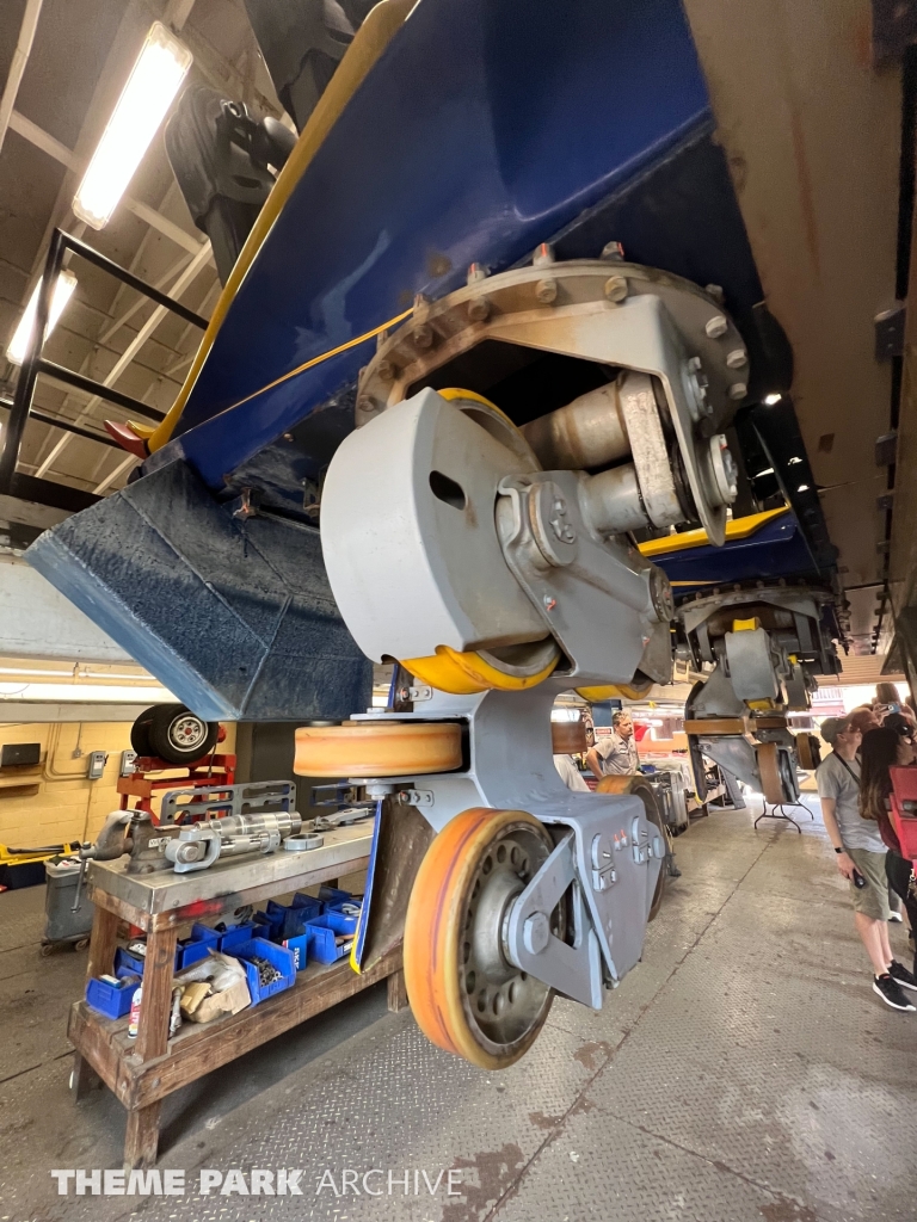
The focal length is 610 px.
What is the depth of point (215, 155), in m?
1.552
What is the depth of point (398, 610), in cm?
94.3
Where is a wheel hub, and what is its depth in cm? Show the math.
Location: (487, 946)
Edges: (494, 1044), (506, 828)
Apparent size = sqrt((506 - 494)^2 + (1044 - 828)^2) = 216 px
Physical size: about 35.9 cm
Distance from the camera = focal length * physical size / apparent size = 610 * 35.9 / 216 = 101.4 cm
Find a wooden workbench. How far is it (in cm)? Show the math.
Location: (162, 931)
Edges: (74, 1092), (370, 826)
Apparent size = sqrt((370 - 74)^2 + (1092 - 826)^2) = 398 px
Physical size: about 136.8 cm
Distance from the camera = focal length * physical size / apparent size = 610 * 136.8 / 398 = 209.7 cm
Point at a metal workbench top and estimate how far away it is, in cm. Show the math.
Location: (235, 872)
Edges: (91, 893), (369, 849)
Apparent size = sqrt((369 - 91)^2 + (893 - 849)^2) = 281 px
Physical size: about 106.3 cm
Distance from the camera = focal length * physical size / apparent size = 610 * 106.3 / 281 = 230.8 cm
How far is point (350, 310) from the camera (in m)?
1.157
